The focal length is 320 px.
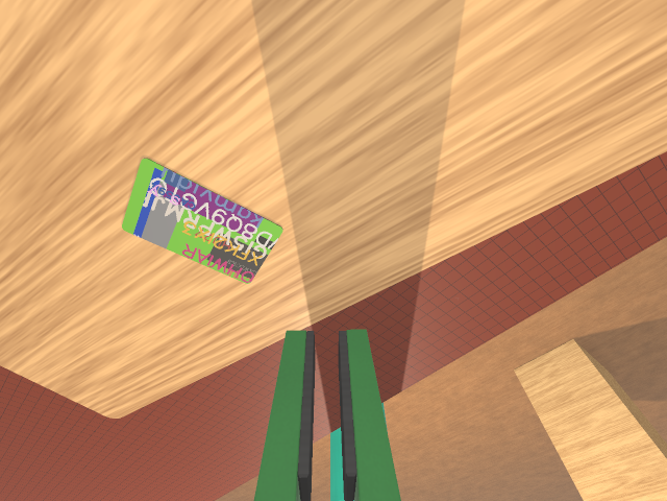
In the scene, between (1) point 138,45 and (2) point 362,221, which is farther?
(2) point 362,221

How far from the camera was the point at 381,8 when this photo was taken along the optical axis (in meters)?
0.138

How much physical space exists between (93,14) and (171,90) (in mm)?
39

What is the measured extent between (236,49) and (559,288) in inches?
9.97

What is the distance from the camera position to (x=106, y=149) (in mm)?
172

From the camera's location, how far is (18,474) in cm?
40.1

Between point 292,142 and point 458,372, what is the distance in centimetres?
147.2

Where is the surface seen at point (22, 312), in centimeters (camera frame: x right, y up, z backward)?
(-23.3, -4.6, -24.0)

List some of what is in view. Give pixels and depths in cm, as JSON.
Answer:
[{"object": "card", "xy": [198, 222], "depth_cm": 19.7}]

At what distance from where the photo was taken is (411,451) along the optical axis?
181.7 cm

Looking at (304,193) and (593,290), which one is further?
(593,290)

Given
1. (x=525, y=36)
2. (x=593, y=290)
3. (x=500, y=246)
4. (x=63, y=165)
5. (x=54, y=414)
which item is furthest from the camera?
(x=593, y=290)

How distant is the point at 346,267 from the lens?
0.218m

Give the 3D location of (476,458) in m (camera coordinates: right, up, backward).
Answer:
(0.837, -1.215, -1.875)

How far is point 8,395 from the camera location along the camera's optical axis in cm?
30.2

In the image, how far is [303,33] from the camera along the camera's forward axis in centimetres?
14.3

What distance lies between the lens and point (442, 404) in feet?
5.062

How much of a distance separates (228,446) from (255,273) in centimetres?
25.8
